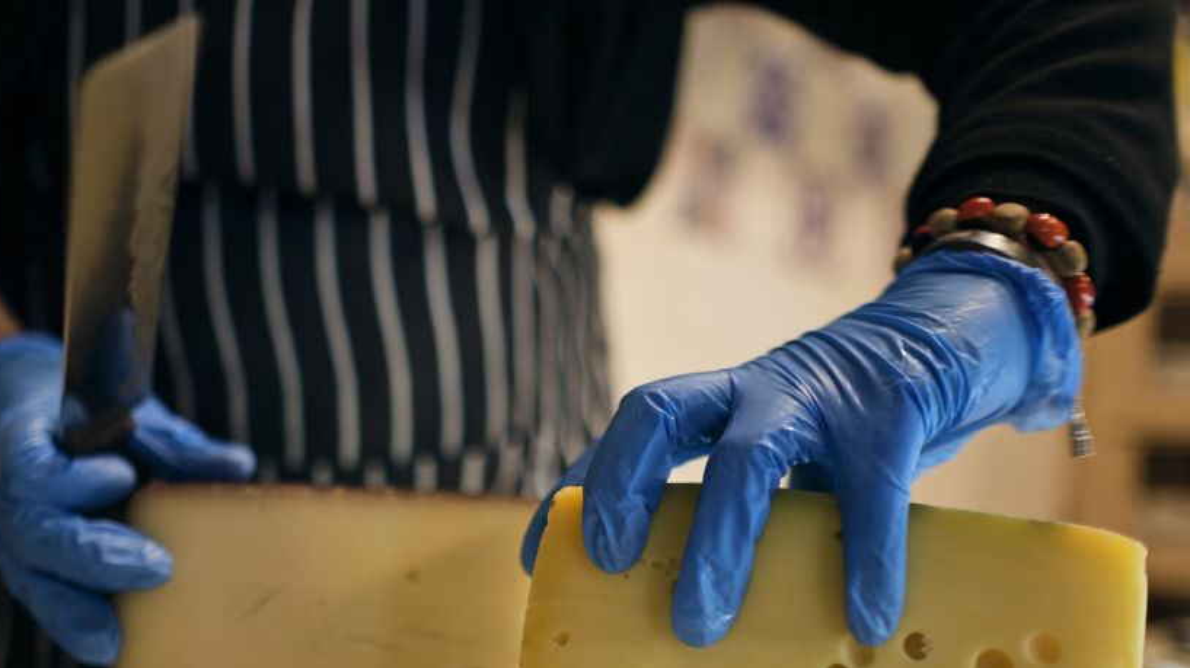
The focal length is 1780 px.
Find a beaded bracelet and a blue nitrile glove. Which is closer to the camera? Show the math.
Beaded bracelet: pixel (1018, 248), depth: about 62.3 cm
Blue nitrile glove: pixel (835, 430), depth: about 56.6 cm
Comparison: 56.6 < 62.3
Answer: blue nitrile glove
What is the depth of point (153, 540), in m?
0.696
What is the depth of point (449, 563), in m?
0.699
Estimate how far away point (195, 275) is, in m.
0.833
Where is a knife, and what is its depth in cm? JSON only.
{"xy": [121, 229], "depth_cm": 67.3}
